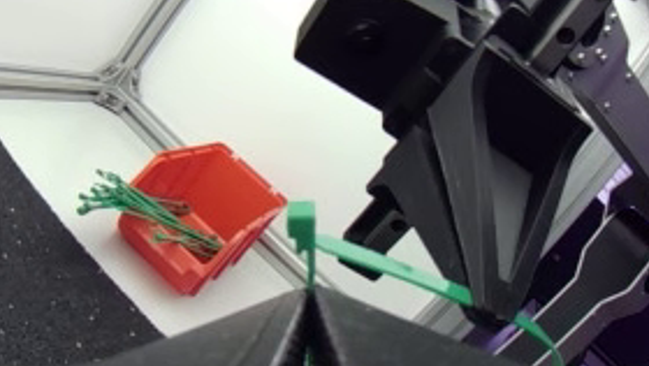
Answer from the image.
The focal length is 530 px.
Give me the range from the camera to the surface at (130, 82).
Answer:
925 mm from the camera.
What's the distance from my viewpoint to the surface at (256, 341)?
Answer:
About 69 mm from the camera.
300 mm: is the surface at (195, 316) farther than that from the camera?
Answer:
yep
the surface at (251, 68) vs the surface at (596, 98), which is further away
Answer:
The surface at (251, 68), it's more distant.
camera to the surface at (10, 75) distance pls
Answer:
Approximately 667 mm.
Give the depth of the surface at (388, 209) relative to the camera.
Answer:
About 219 mm from the camera.
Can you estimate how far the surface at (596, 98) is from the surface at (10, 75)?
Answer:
Around 744 mm, point to point.
